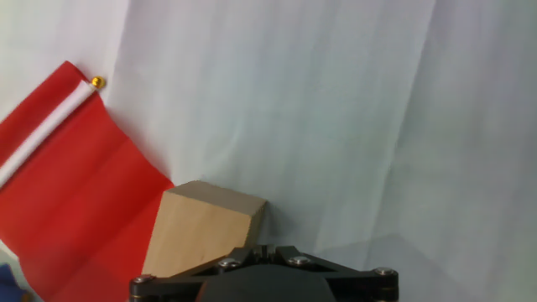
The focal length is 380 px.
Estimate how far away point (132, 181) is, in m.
0.295
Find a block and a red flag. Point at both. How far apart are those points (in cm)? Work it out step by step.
Block: at (201, 230), depth ≈ 21.3 cm
Red flag: at (75, 193), depth ≈ 29.8 cm
Offset in the image plane ≈ 11.4 cm
Depth offset = 29.8 - 21.3 = 8.5 cm
Distance = √(offset in the image plane² + depth offset²) = √(11.4² + 8.5²) = 14.2 cm
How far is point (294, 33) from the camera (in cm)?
28.0
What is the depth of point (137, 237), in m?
0.296
